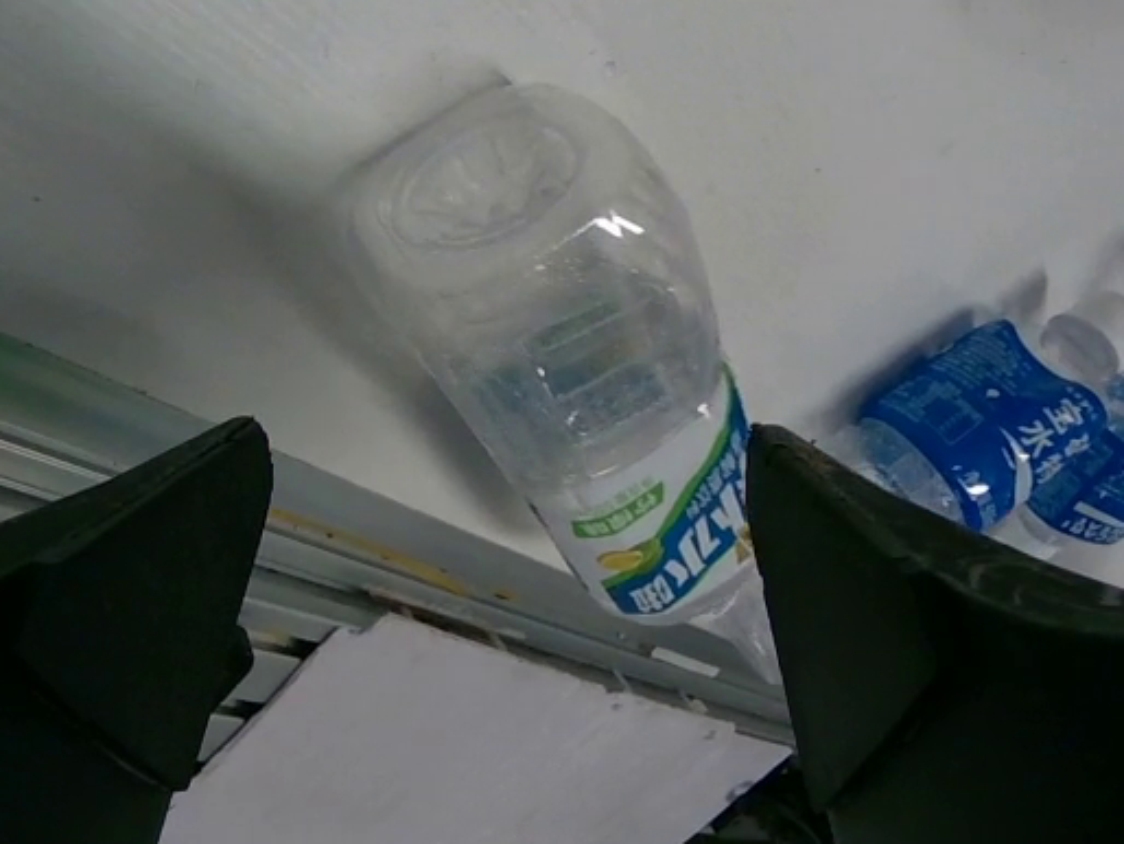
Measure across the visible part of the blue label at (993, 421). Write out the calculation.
Real size ≈ 6.4 cm
Endpoints: (931, 356), (1052, 482)
Apparent size = sqrt((1052 - 931)^2 + (482 - 356)^2) = 175 px
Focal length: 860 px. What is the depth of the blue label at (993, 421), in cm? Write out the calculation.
Depth = focal length * real size / apparent size = 860 * 6.4 / 175 = 31.5 cm
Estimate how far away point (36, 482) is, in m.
0.203
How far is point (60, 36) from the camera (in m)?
0.155
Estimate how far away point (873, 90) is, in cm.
25.8
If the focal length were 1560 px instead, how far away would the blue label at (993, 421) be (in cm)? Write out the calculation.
Depth = focal length * real size / apparent size = 1560 * 6.4 / 175 = 57.1 cm
